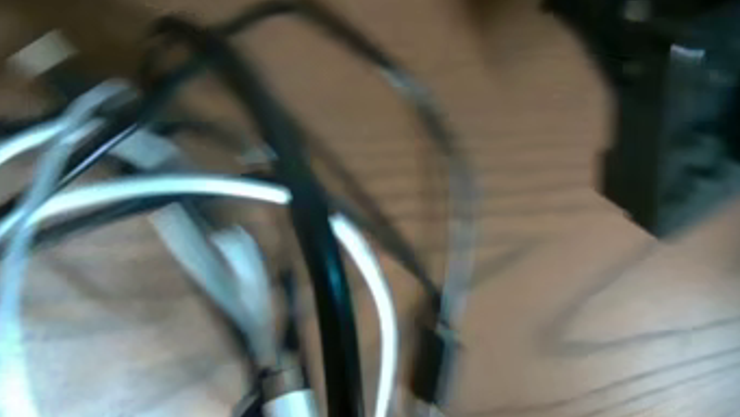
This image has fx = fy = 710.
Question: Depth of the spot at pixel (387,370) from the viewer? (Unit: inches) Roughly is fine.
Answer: 11 in

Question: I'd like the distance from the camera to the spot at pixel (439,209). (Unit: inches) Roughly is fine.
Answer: 11 in

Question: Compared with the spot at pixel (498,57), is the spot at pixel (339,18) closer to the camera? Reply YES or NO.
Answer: YES

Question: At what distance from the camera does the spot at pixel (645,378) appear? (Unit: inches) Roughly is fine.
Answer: 14 in

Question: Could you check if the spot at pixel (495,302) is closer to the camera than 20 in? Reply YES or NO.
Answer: YES

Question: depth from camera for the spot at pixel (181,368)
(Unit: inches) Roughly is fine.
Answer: 9 in

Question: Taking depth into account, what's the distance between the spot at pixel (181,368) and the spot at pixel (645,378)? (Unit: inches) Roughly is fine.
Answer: 10 in

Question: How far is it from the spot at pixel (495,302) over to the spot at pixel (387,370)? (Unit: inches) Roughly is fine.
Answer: 2 in

